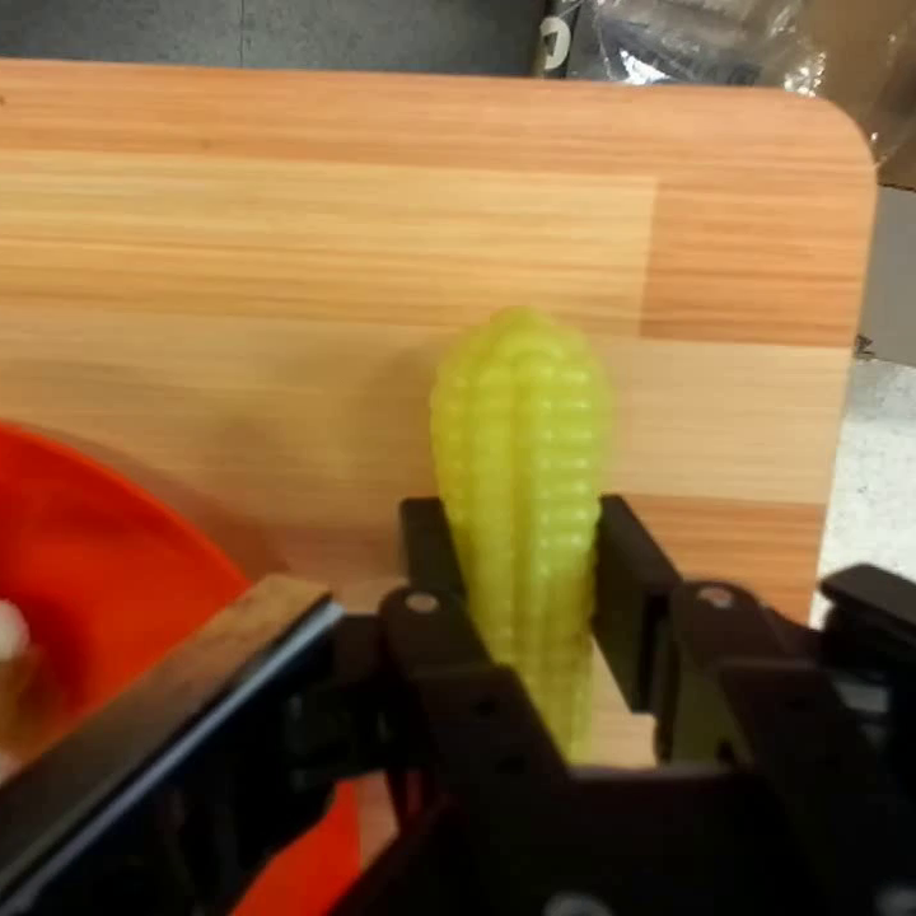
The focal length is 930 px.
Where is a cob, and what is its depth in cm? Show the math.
Pixel: (523, 389)
Endpoints: (449, 524), (595, 535)
Size in the image = sqrt((595 - 449)**2 + (535 - 524)**2) = 146 px
Actual size ~ 2.4 cm
Distance from the camera = focal length * actual size / size in the image = 930 * 2.4 / 146 = 15.3 cm
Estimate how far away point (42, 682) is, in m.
0.192
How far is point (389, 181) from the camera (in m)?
0.182
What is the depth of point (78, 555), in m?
0.192
